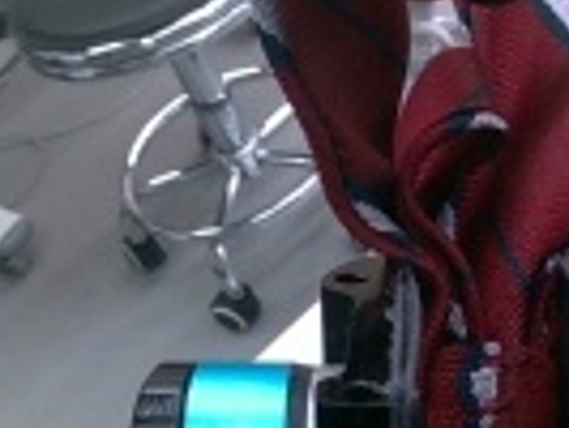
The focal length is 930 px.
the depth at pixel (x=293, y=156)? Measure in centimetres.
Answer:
134.1 centimetres.
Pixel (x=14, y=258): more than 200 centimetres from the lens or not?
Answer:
No.
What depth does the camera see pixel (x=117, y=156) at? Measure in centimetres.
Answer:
158.5 centimetres.
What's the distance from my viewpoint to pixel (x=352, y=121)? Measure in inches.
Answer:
3.8 inches.
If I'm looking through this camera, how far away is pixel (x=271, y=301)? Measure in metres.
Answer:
1.226 metres.
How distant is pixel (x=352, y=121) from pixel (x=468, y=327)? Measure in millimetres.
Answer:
25 millimetres.
